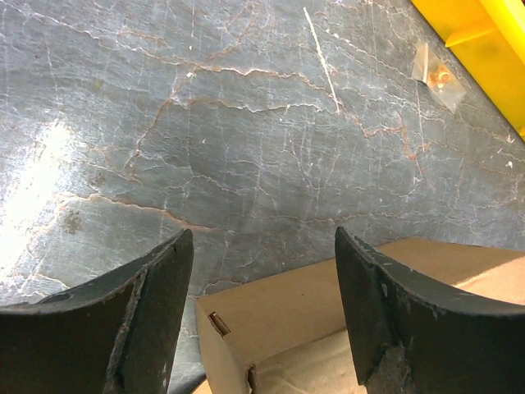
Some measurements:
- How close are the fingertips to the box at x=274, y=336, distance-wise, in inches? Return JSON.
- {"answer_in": 1.7}
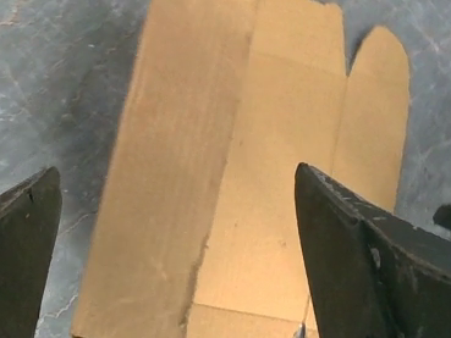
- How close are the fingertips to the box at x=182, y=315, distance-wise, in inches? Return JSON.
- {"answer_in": 3.4}
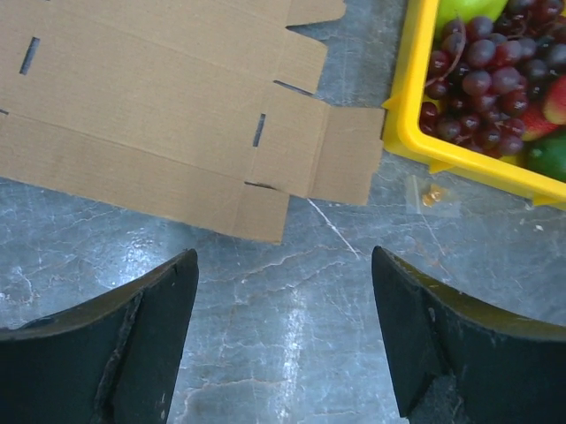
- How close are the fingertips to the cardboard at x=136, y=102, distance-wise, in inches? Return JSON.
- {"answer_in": 7.7}
